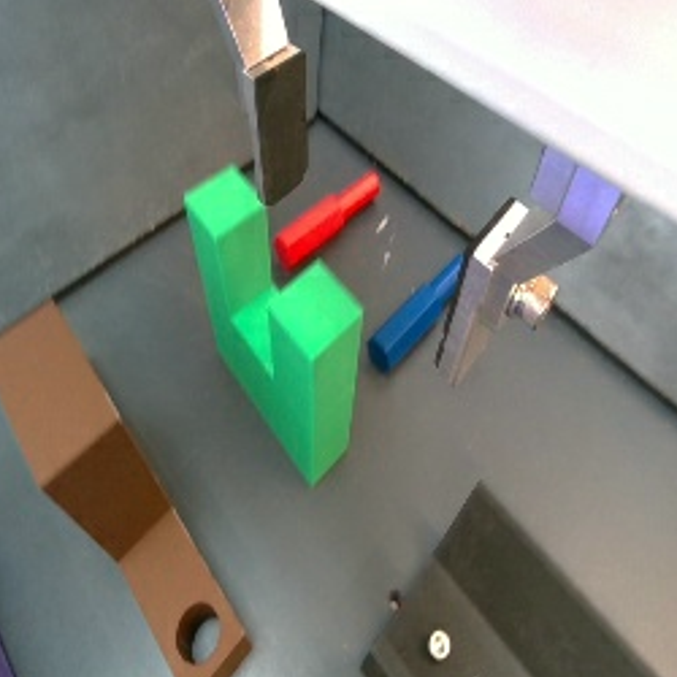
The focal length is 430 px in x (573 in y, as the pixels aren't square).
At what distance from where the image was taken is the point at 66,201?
296mm

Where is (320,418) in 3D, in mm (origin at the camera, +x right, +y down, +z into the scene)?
(-9, 29, 207)

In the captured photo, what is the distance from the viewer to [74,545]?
0.748 feet

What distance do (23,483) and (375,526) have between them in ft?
0.675

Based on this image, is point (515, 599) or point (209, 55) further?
point (209, 55)

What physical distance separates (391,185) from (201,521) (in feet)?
0.858

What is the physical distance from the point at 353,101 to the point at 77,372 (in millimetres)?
319

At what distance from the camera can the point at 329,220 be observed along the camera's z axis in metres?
0.332

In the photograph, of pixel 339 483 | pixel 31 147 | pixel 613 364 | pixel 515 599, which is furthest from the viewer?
pixel 613 364

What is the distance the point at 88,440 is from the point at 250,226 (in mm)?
104

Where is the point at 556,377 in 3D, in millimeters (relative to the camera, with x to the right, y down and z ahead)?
(151, 20, 295)

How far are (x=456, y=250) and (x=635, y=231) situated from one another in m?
0.121

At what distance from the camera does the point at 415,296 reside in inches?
11.69

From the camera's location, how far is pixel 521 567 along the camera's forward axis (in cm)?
20.6

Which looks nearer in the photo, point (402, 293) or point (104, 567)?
point (104, 567)

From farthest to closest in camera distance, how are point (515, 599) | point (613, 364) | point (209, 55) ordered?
point (209, 55), point (613, 364), point (515, 599)

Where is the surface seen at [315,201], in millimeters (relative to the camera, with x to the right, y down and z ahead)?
(-20, -88, 366)

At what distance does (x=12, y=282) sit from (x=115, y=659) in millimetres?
199

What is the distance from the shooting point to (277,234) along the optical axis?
34.6cm

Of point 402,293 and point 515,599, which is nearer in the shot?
point 515,599

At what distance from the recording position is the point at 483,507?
0.702ft

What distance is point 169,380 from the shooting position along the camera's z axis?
0.913 feet

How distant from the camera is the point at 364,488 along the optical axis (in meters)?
0.251
